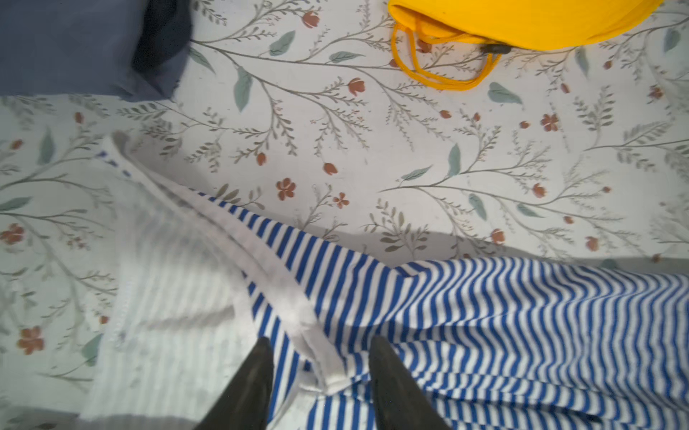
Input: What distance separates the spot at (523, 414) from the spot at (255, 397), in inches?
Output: 7.9 inches
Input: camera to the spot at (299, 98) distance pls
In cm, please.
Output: 20.5 centimeters
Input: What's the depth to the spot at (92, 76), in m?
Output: 0.159 meters
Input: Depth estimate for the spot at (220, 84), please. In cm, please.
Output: 20.7 centimeters
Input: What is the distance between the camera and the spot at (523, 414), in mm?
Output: 167 millimeters
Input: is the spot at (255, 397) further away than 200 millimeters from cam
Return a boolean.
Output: false
